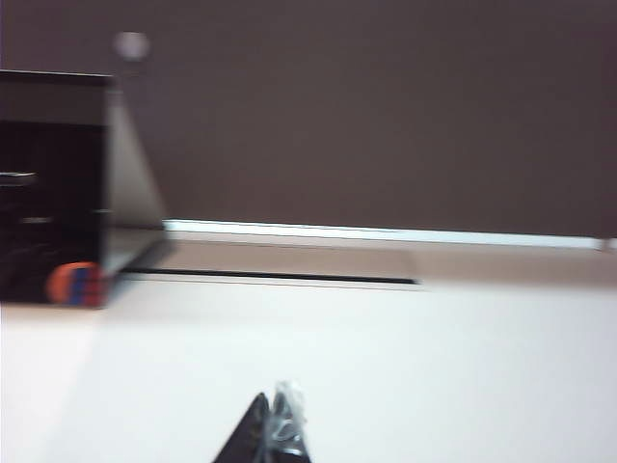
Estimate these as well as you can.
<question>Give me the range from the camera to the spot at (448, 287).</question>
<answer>53.8 centimeters</answer>
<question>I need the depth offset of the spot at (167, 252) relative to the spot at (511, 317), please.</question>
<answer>10.6 centimeters</answer>
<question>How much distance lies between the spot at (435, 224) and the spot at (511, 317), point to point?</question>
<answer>20.3 centimeters</answer>
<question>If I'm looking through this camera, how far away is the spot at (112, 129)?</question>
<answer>45.2 centimeters</answer>
